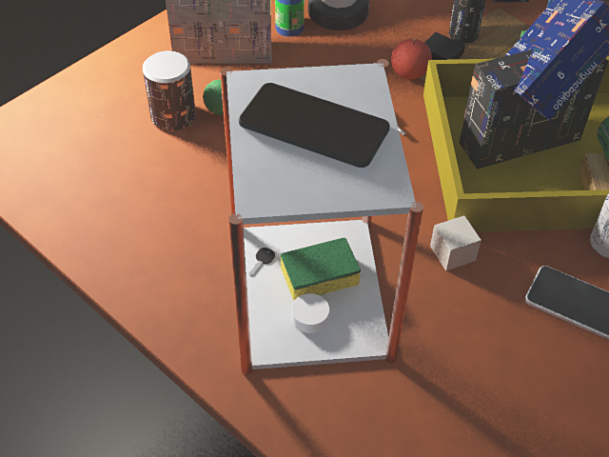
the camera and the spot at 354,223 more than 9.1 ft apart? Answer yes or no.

No.

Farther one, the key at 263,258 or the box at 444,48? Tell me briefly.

The box is deeper.

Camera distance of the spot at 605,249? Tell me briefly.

The depth is 4.2 ft.

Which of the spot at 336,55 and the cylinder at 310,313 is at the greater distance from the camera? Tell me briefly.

The spot at 336,55 is deeper.

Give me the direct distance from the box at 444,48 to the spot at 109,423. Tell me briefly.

Straight line: 3.8 ft.

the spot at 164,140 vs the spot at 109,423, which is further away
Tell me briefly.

The spot at 109,423, it's more distant.

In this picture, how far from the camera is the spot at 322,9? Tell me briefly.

Estimated at 5.2 ft.

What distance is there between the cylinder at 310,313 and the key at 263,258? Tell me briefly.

Approximately 0.4 ft.

